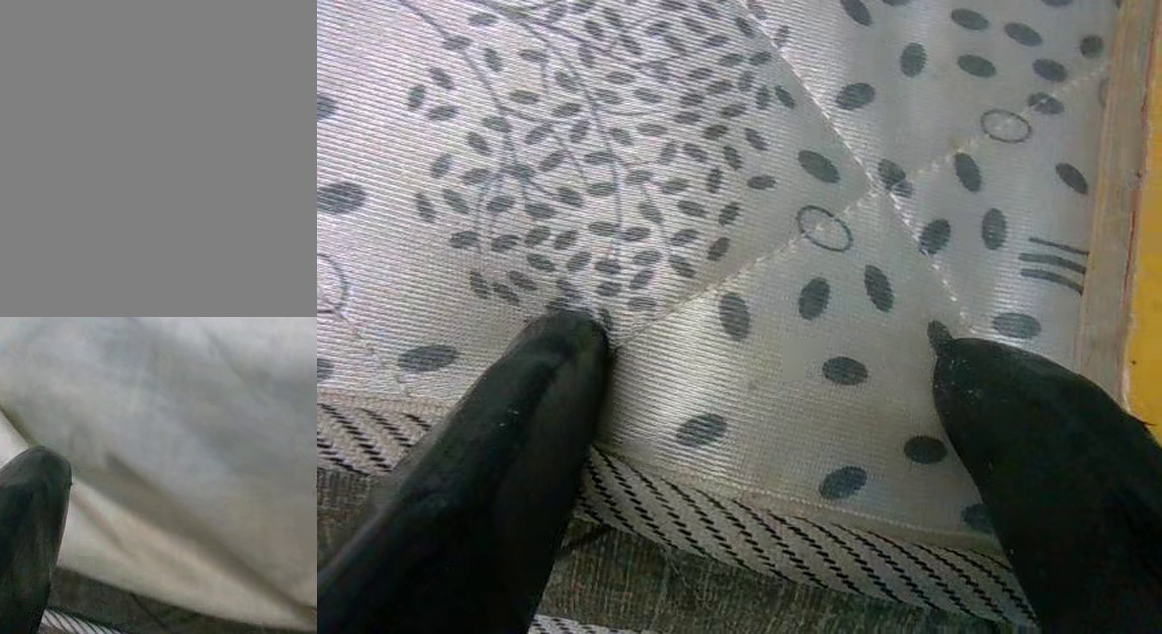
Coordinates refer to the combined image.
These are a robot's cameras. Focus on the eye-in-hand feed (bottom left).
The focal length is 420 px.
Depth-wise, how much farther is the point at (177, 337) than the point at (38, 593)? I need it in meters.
0.047 m
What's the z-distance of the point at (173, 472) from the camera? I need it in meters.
0.154 m
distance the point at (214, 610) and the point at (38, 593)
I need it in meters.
0.126 m
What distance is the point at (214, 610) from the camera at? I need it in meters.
0.191 m
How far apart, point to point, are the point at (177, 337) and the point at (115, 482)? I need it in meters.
0.064 m
